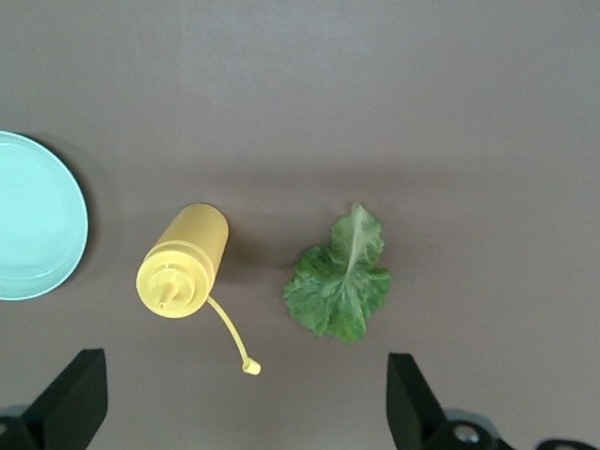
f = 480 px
- When pixel columns are numbered from the right, which object has the smaller column index, the lettuce or the bottle at pixel column 176, row 275?
A) the lettuce
B) the bottle
- A
- Which of the lettuce or the bottle at pixel column 176, row 275 could be slid left, as the camera sees it, without getting any closer to the other?
A) the lettuce
B) the bottle
- B
